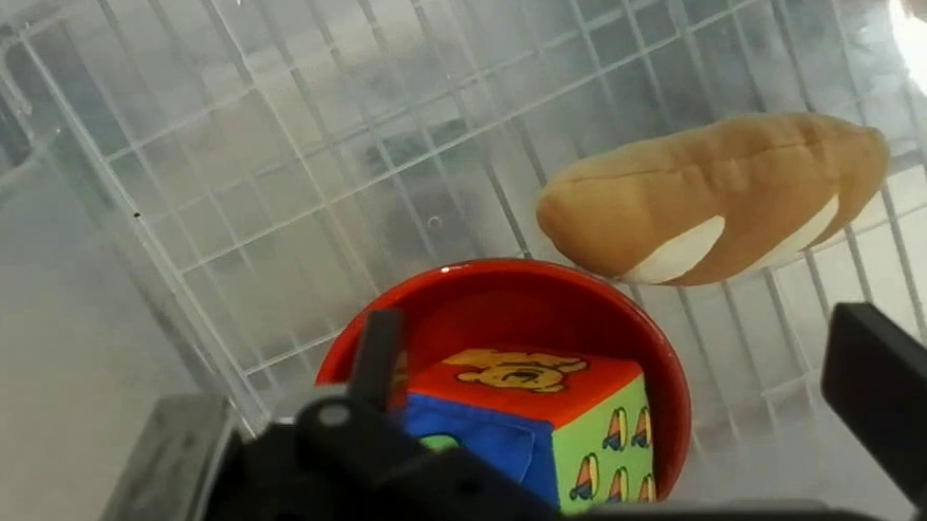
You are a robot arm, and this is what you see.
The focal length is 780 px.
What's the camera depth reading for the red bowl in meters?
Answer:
~0.343 m
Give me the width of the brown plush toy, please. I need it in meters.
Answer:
~0.065 m
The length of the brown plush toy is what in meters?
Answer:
~0.145 m
